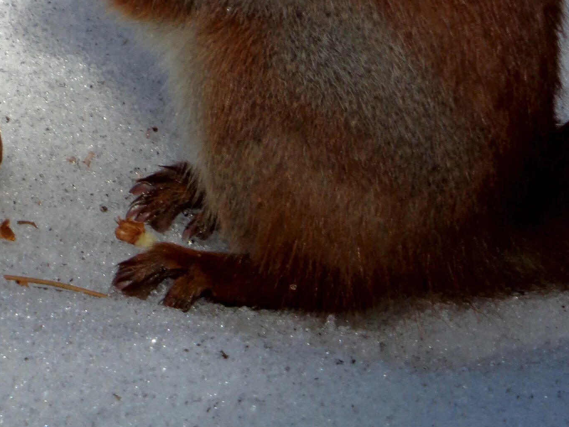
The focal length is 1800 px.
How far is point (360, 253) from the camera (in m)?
0.489
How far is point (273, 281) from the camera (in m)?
0.503
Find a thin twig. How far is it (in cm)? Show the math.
Location: (55, 285)
Edges: (4, 275), (106, 295)
Size in the image = √((106 − 4)² + (295 − 275)²) = 104 px
Physical size ≈ 2.9 cm
Depth = focal length × physical size / size in the image = 1800 × 2.9 / 104 = 50.2 cm
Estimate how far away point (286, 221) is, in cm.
49.1
